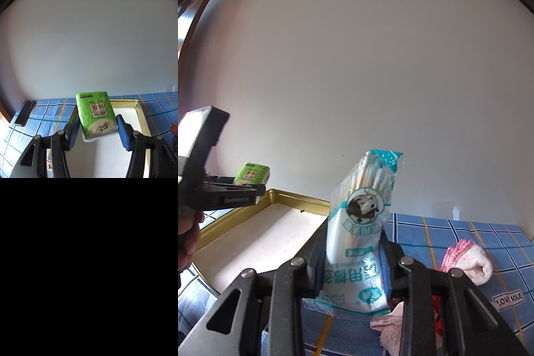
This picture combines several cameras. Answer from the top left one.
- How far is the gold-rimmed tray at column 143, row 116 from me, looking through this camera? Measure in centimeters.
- 17.8 cm.
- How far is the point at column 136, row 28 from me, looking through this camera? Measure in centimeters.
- 19.1 cm.
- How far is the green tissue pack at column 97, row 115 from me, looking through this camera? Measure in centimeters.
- 9.3 cm.
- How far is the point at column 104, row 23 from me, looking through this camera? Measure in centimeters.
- 20.1 cm.
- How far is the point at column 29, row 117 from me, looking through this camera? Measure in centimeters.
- 28.5 cm.
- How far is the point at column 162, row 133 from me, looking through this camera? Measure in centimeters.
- 15.3 cm.
